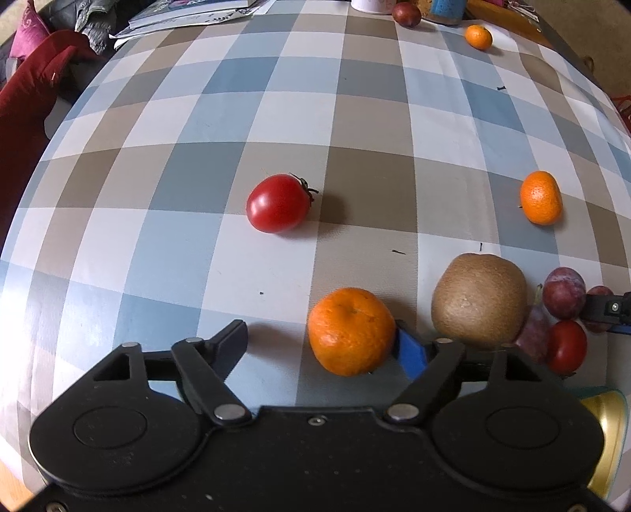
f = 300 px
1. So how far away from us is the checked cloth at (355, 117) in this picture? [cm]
21.9 centimeters
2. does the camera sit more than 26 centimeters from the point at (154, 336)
Nope
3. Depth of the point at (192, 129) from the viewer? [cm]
21.9 centimeters
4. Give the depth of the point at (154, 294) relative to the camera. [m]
0.171 meters
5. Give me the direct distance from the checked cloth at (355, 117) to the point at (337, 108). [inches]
0.7 inches
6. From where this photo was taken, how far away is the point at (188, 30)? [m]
0.296 meters
